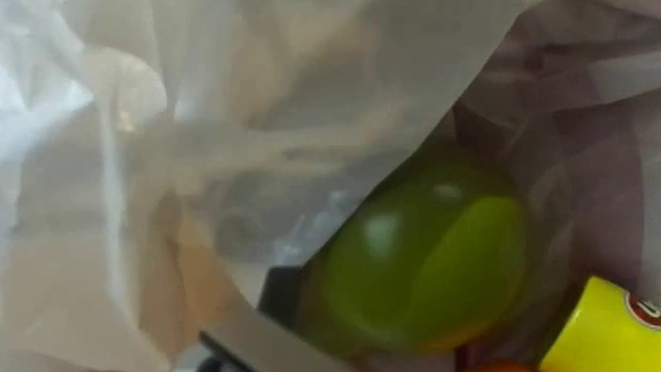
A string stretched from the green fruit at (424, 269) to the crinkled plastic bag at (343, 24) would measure 7.2cm.
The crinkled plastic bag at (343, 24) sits 16.3cm from the camera.
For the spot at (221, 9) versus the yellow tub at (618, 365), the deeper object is the yellow tub at (618, 365).
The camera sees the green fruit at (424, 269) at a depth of 20.0cm.
